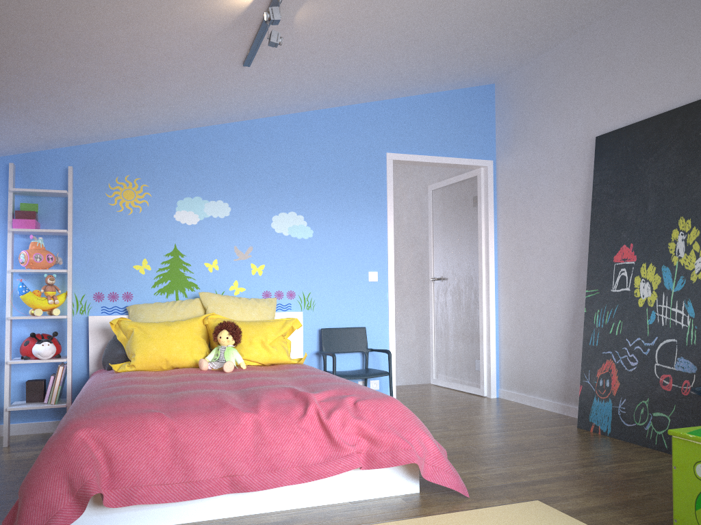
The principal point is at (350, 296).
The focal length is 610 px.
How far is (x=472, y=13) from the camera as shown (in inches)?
137

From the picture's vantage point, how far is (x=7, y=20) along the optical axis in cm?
235

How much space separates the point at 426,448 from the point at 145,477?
1197 millimetres

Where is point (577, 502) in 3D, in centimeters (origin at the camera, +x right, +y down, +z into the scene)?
(99, 90, 264)

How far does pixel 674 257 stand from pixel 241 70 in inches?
108

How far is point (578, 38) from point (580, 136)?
0.72 meters

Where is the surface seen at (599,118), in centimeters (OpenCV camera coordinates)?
(174, -124, 423)

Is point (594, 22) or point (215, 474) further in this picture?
point (594, 22)

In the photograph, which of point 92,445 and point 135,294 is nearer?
point 92,445

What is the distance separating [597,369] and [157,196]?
3328 mm

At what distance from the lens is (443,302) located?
6089 mm

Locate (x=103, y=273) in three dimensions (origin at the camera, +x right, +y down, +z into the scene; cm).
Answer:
(-177, -16, 435)

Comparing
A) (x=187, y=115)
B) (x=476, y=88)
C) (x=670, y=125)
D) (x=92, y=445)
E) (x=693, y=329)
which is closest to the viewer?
(x=92, y=445)

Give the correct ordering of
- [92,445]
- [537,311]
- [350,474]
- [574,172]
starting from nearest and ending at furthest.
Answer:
1. [92,445]
2. [350,474]
3. [574,172]
4. [537,311]

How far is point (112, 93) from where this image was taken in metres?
3.43

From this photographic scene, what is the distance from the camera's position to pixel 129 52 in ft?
9.59

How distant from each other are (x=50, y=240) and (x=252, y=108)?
1.71 meters

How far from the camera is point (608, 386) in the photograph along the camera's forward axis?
3.90 meters

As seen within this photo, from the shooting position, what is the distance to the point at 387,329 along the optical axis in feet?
16.7

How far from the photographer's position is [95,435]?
93.5 inches

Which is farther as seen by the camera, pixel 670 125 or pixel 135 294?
pixel 135 294

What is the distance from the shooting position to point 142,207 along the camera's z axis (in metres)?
4.44

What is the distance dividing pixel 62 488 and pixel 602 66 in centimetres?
413
